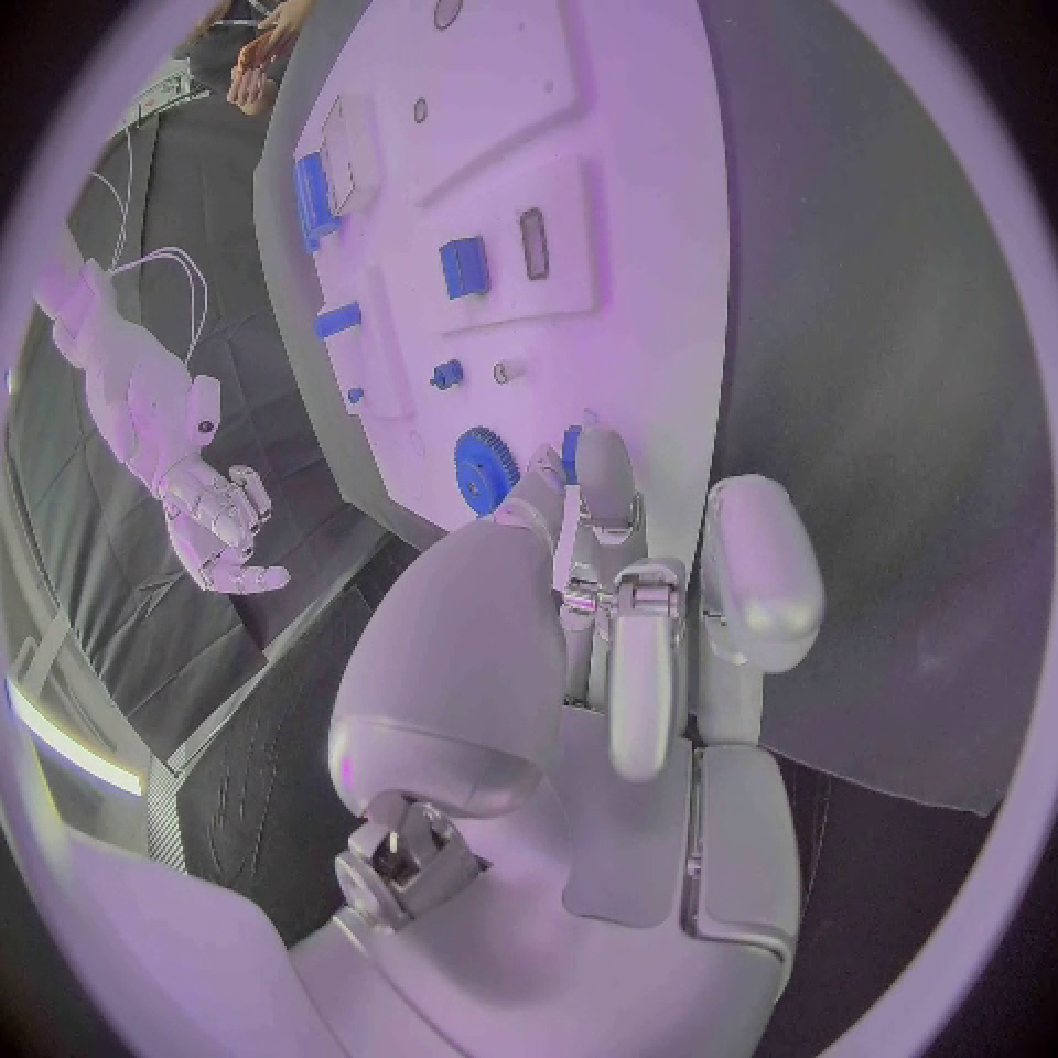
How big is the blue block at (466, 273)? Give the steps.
True size ≈ 2.0 cm
Endpoints: (460, 241), (470, 291)
Size in pixels = √((470 − 460)² + (291 − 241)²) = 51 px
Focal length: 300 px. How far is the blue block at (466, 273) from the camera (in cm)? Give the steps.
Depth = focal length × true size / size in pixels = 300 × 2.0 / 51 = 11.8 cm
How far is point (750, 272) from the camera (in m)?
0.071
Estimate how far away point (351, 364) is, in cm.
25.7
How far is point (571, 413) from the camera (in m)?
0.146
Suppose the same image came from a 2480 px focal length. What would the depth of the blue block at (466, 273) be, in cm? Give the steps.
Depth = focal length × true size / size in pixels = 2480 × 2.0 / 51 = 97.3 cm
